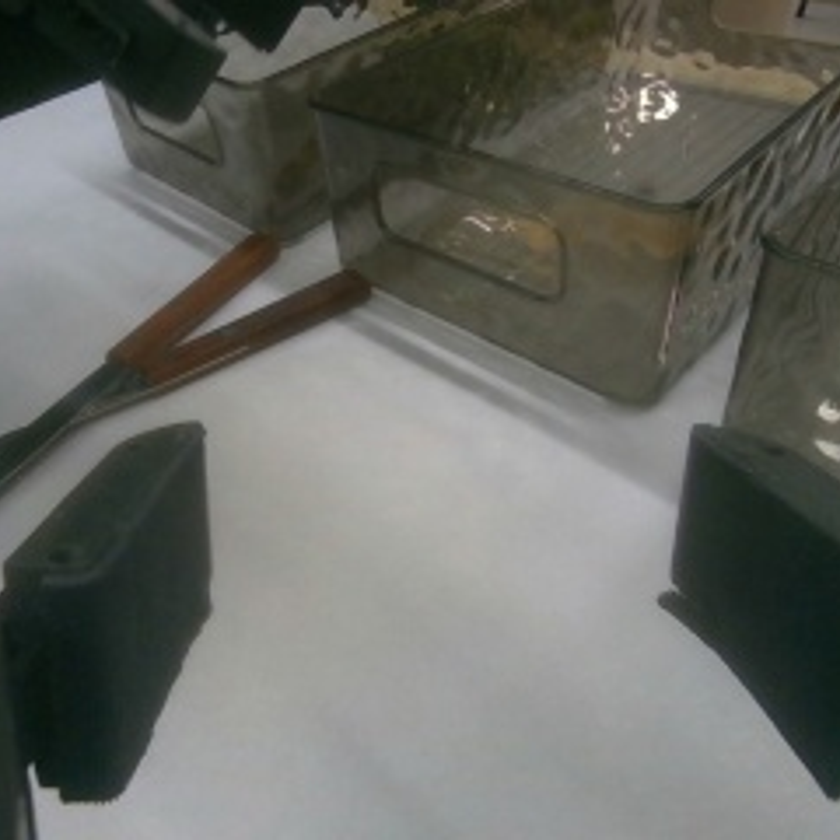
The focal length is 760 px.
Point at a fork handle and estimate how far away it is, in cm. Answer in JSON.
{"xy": [334, 292], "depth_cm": 31.0}
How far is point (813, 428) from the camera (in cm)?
20.3
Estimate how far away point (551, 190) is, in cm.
22.4
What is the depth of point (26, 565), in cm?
7.1
